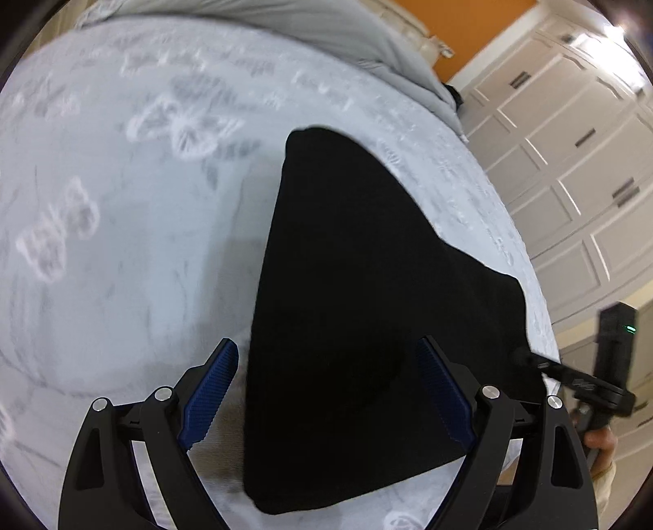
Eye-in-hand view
What's the camera depth reading for the point at (x=359, y=326)? Roughly is fine.
Answer:
about 15 cm
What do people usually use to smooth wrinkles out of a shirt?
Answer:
A clothes iron
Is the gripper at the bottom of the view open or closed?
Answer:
The gripper is open.
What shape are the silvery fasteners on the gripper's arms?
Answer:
Round
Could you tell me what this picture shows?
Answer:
A black gripper with blue pads is held over a bed with a pale patterned cover, where a piece of black fabric lies spread out, with white paneled doors in the background.
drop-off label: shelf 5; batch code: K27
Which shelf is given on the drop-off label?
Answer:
The drop-off label says shelf 5.
